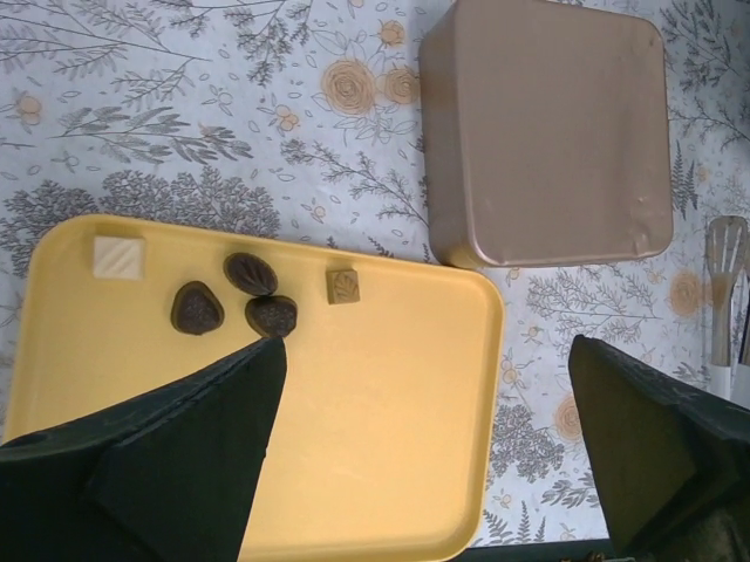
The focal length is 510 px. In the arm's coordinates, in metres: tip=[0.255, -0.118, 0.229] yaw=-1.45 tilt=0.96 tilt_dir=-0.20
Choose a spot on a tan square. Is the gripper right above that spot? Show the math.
Tan square: pixel (341, 280)
Where the gripper would land: (305, 319)
Gap right in the picture ≈ 0.021 m
Gap up in the picture ≈ 0.027 m
Picture right, in the arm's axes = (cos(yaw), sin(yaw)) = (cos(-1.45), sin(-1.45)) = (0.121, -0.993)
Picture up, in the arm's axes = (-sin(yaw), cos(yaw)) = (0.993, 0.121)
Move = gap right × picture right + gap up × picture up = 0.021 × (0.121, -0.993) + 0.027 × (0.993, 0.121) = (0.029, -0.018) m
Target = tip + move = (0.255, -0.118) + (0.029, -0.018) = (0.284, -0.136) m
Distance to move = √(0.029² + (-0.018)²) = 0.034 m
Lined up (within 0.02 m)? 0.034 ≥ 0.02, so no
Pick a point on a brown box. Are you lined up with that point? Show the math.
Brown box: pixel (541, 70)
Where the gripper would land: (305, 319)
Gap right in the picture ≈ 0.147 m
Gap up in the picture ≈ 0.171 m
Picture right, in the arm's axes = (cos(yaw), sin(yaw)) = (cos(-1.45), sin(-1.45)) = (0.121, -0.993)
Picture up, in the arm's axes = (-sin(yaw), cos(yaw)) = (0.993, 0.121)
Move = gap right × picture right + gap up × picture up = 0.147 × (0.121, -0.993) + 0.171 × (0.993, 0.121) = (0.188, -0.125) m
Target = tip + move = (0.255, -0.118) + (0.188, -0.125) = (0.443, -0.243) m
Distance to move = √(0.188² + (-0.125)²) = 0.226 m
Lined up (within 0.02 m)? 0.226 ≥ 0.02, so no
